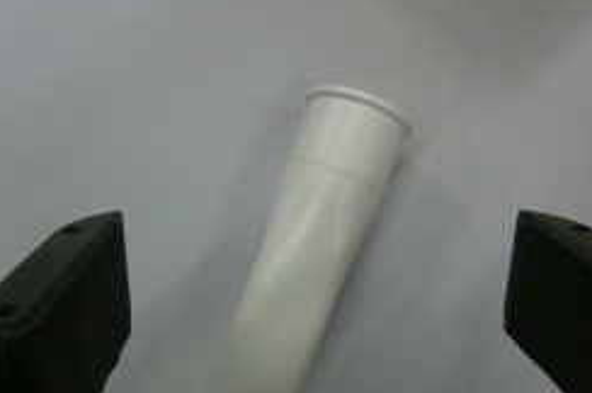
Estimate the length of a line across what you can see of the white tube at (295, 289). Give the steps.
True size ≈ 1.9 cm
Opposite edges: (252, 272), (333, 304)
Size in the image = √((333 - 252)² + (304 - 272)²) = 87 px
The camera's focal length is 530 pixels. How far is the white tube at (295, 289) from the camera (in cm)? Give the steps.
Distance from the camera = focal length · true size / size in the image = 530 · 1.9 / 87 = 11.6 cm
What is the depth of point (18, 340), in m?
0.062
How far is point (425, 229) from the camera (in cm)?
13.7
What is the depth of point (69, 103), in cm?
14.6
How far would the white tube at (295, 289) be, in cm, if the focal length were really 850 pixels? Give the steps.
Distance from the camera = focal length · true size / size in the image = 850 · 1.9 / 87 = 18.6 cm
